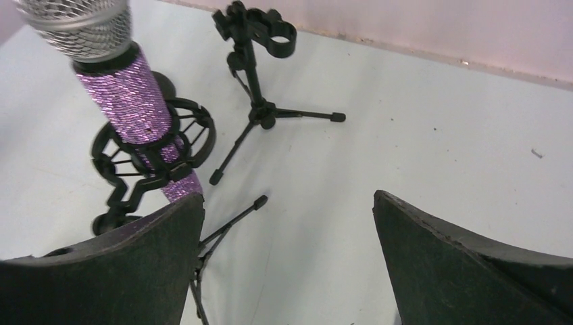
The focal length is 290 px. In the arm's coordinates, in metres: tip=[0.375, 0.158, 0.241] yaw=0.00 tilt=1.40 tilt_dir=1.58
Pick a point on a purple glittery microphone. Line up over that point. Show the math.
Purple glittery microphone: at (84, 26)
Spot straight below the gripper: (303, 271)
Error right in the image ≈ -0.100 m
Error up in the image ≈ 0.073 m
Image right, in the arm's axes = (cos(yaw), sin(yaw)) = (cos(0.00), sin(0.00)) = (1.000, 0.000)
Image up, in the arm's axes = (-sin(yaw), cos(yaw)) = (0.000, 1.000)
Move = error right × image right + error up × image up = -0.100 × (1.000, 0.000) + 0.073 × (0.000, 1.000) = (-0.100, 0.073) m
Target = tip + move = (0.375, 0.158) + (-0.100, 0.073) = (0.275, 0.231) m
Length of the move = √((-0.100)² + 0.073²) = 0.124 m
Lined up before the move (within 0.02 m)? 0.124 ≥ 0.02, so no
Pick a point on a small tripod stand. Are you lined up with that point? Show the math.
Small tripod stand: at (249, 25)
Spot straight below the gripper: (303, 271)
Error right in the image ≈ -0.039 m
Error up in the image ≈ 0.185 m
Image right, in the arm's axes = (cos(yaw), sin(yaw)) = (cos(0.00), sin(0.00)) = (1.000, 0.000)
Image up, in the arm's axes = (-sin(yaw), cos(yaw)) = (0.000, 1.000)
Move = error right × image right + error up × image up = -0.039 × (1.000, 0.000) + 0.185 × (0.000, 1.000) = (-0.039, 0.185) m
Target = tip + move = (0.375, 0.158) + (-0.039, 0.185) = (0.336, 0.343) m
Length of the move = √((-0.039)² + 0.185²) = 0.189 m
Lined up (within 0.02 m)? 0.189 ≥ 0.02, so no
